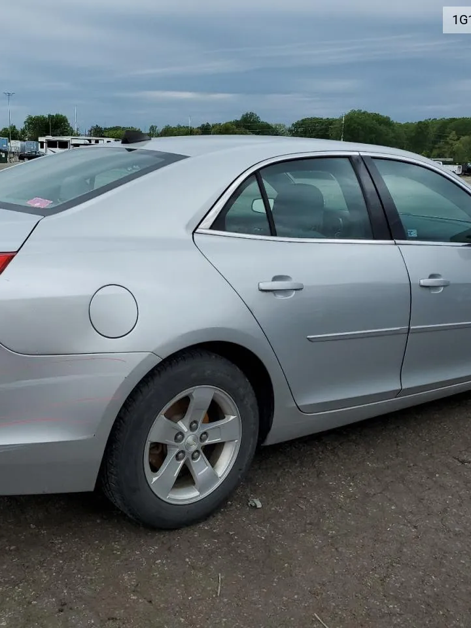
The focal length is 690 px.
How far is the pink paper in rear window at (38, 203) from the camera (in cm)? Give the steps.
Endpoints: (27, 200), (52, 204)
Real span ≈ 9.9 cm
Span in pixels = sqrt((52 - 27)^2 + (204 - 200)^2) = 25 px
Distance = focal length * real span / span in pixels = 690 * 9.9 / 25 = 273.2 cm
